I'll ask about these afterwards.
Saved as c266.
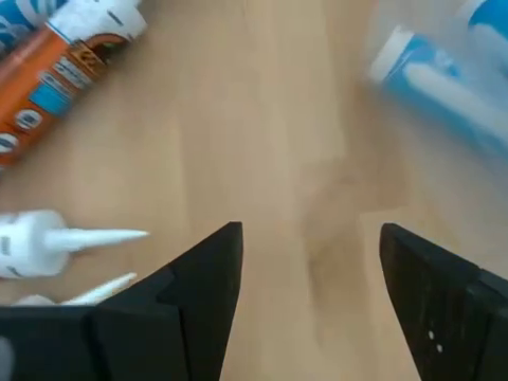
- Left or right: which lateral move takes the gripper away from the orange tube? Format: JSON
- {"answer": "right"}
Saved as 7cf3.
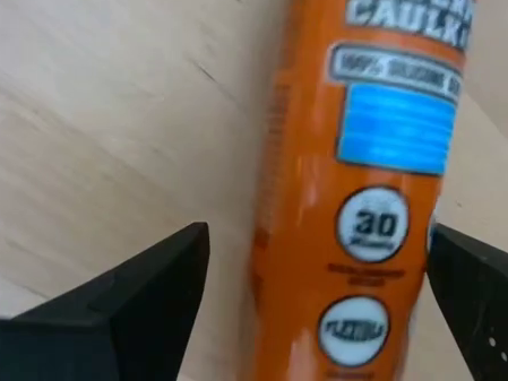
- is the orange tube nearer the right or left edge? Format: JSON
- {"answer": "right"}
